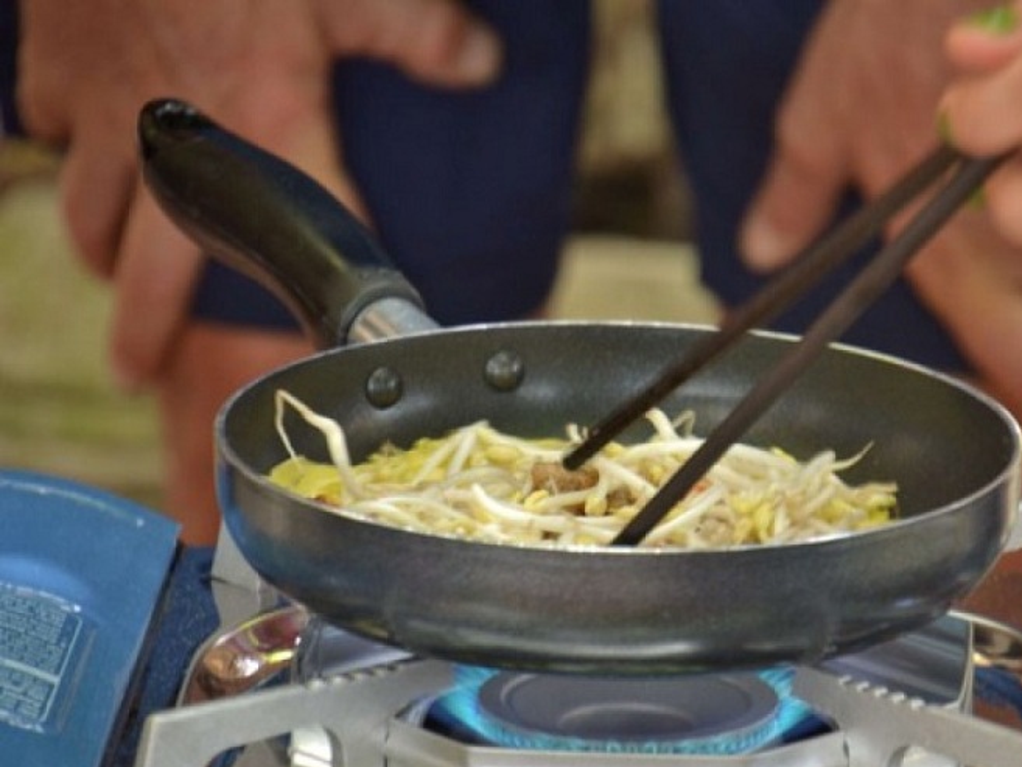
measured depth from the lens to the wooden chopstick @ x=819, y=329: 750 mm
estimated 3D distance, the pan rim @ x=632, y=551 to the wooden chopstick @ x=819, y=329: 68 mm
